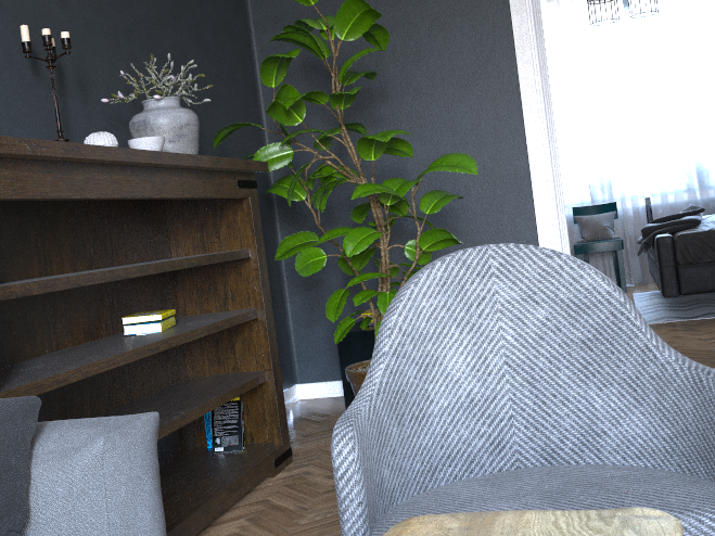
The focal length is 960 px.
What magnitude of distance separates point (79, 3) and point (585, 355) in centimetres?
244

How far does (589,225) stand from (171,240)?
5.83 meters

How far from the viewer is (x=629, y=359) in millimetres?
1667

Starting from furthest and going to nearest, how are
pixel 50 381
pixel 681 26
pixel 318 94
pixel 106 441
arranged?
pixel 681 26, pixel 318 94, pixel 50 381, pixel 106 441

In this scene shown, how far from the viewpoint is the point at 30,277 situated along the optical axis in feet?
9.35

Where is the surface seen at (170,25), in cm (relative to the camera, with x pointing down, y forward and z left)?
(-104, 412, 80)

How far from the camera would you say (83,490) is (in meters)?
1.57

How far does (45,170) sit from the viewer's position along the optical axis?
230 cm

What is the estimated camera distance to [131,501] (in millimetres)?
1612

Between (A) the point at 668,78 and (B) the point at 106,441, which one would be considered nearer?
(B) the point at 106,441

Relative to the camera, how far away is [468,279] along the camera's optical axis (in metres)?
1.77

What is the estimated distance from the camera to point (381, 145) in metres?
3.86

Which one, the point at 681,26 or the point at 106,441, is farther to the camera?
the point at 681,26

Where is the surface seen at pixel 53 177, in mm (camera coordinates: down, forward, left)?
(-222, 2338, 742)

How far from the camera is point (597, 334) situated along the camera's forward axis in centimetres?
170

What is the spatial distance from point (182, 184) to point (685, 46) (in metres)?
6.97

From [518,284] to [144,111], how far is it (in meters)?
1.93

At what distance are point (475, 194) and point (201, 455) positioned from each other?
2006mm

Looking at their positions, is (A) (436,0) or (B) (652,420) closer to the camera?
(B) (652,420)

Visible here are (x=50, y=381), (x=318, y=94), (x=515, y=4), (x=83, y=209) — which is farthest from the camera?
(x=515, y=4)

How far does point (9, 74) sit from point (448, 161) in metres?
1.58

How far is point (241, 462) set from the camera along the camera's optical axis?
3.45 m

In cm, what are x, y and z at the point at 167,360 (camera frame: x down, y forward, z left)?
(35, 365, 72)
